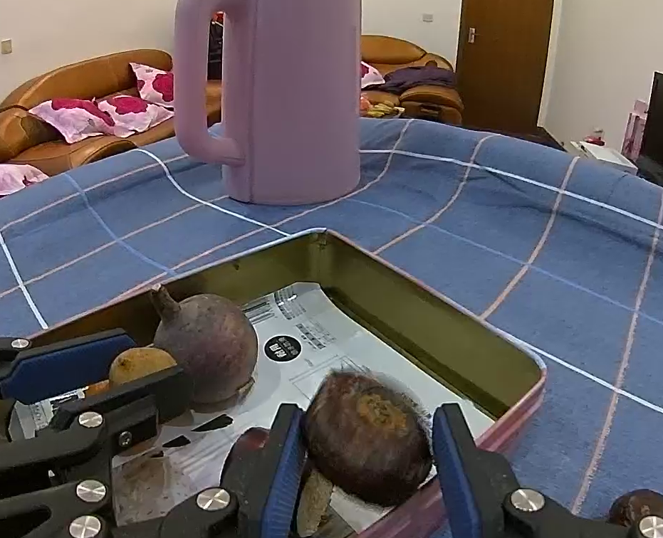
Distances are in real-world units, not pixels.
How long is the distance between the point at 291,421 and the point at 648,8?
2.804m

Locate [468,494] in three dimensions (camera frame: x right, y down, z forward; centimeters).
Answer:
(2.6, 4.4, 7.4)

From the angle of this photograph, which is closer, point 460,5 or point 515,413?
point 515,413

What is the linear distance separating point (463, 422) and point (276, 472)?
1.88 inches

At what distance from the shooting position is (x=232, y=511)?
0.237ft

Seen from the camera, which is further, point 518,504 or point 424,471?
point 424,471

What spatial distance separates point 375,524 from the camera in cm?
9.9

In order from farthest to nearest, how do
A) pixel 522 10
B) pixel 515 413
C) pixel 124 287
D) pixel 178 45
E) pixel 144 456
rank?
pixel 522 10 > pixel 178 45 > pixel 124 287 > pixel 144 456 > pixel 515 413

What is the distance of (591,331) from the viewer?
23.2 cm

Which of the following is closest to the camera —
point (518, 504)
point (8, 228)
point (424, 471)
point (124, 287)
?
point (518, 504)

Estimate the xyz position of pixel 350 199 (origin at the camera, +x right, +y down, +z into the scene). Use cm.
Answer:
(1.7, -6.3, 39.3)

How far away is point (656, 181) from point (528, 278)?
1.755 meters

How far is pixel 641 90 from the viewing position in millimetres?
1853

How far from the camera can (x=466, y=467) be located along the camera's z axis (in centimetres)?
8.2

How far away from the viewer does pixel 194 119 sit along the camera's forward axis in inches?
12.47

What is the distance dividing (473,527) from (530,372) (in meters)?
0.101

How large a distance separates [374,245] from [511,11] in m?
4.199

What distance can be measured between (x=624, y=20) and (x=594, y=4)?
0.641 meters

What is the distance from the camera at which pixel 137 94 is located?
8.623ft

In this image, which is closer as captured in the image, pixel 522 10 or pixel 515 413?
pixel 515 413

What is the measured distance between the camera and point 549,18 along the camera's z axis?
129.01 inches

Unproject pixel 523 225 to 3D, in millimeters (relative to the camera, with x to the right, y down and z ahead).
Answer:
(156, -38, 333)

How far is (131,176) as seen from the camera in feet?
1.302
